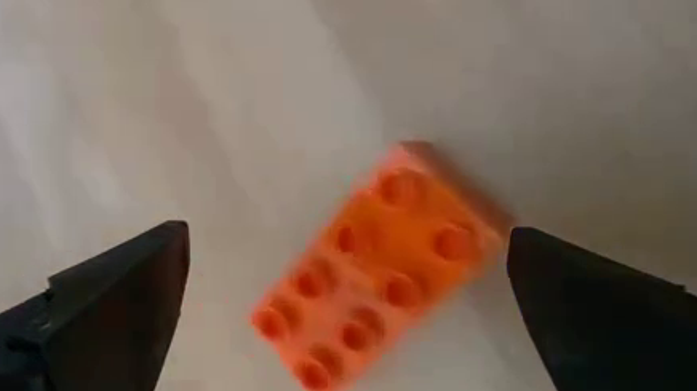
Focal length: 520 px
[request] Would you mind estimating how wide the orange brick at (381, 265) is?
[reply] 3cm
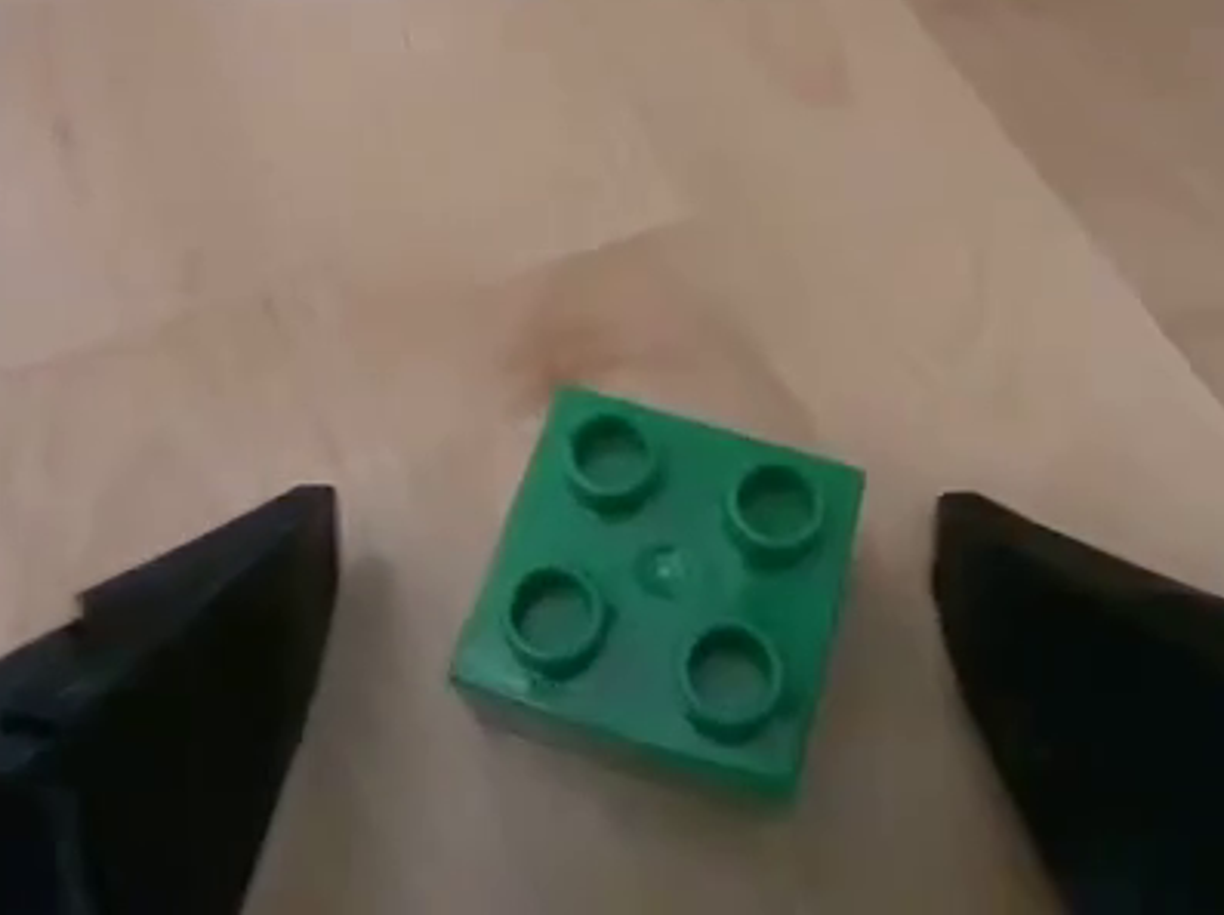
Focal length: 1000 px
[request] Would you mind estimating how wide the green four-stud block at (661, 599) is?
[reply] 3cm
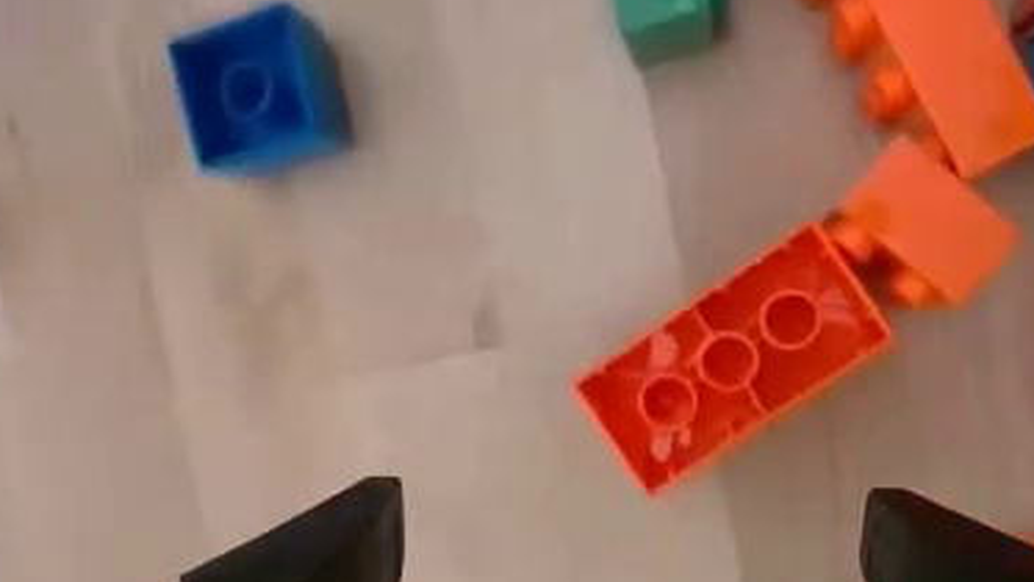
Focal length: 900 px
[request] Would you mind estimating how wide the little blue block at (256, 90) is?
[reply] 4cm
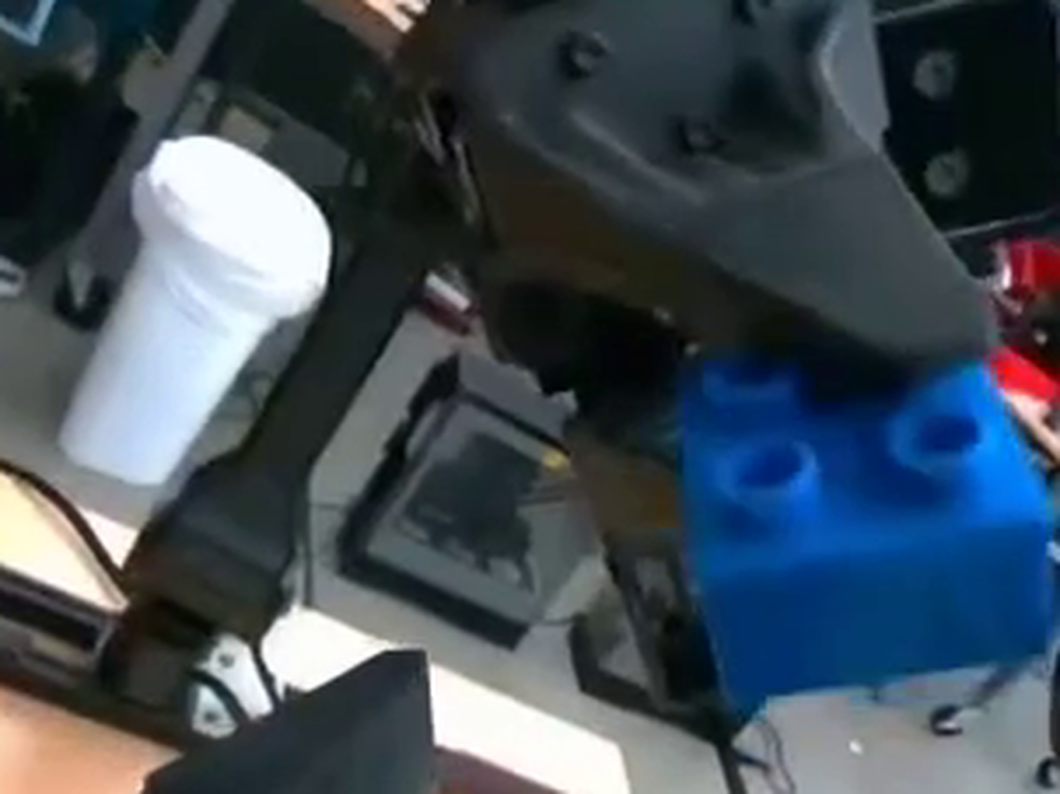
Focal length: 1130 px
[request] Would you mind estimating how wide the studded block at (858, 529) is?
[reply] 3cm
